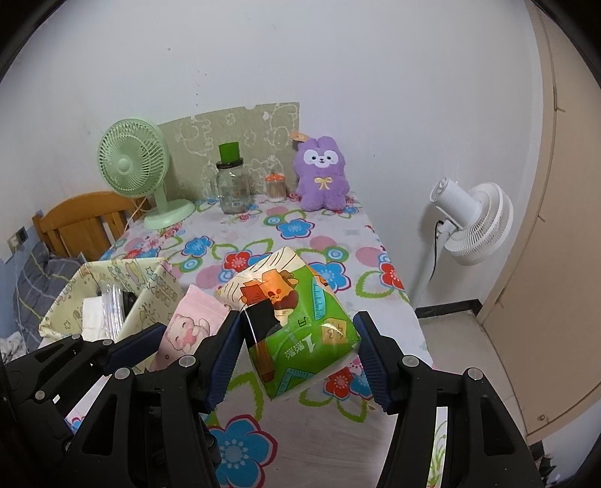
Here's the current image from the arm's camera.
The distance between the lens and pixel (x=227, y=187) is 0.543 meters.
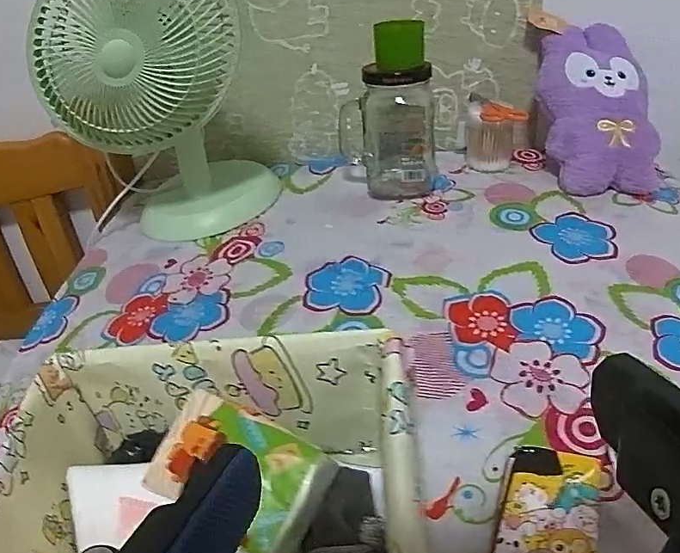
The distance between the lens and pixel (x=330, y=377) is 0.246 meters.
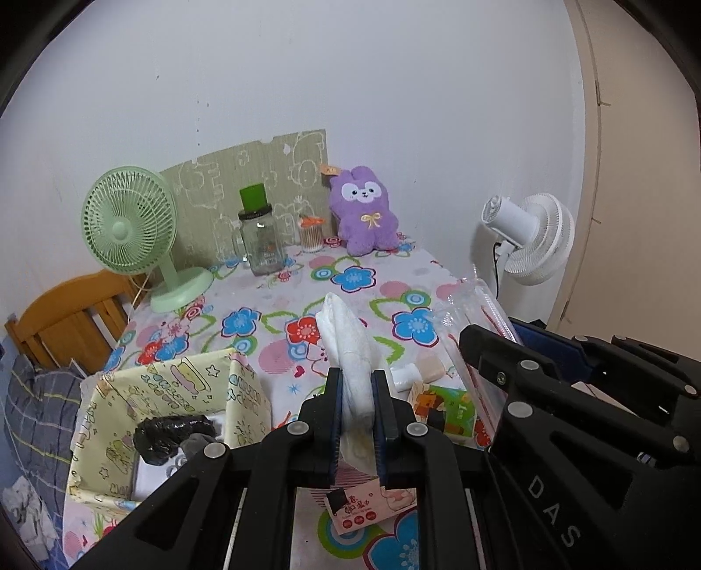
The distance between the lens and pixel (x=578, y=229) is 0.829 meters.
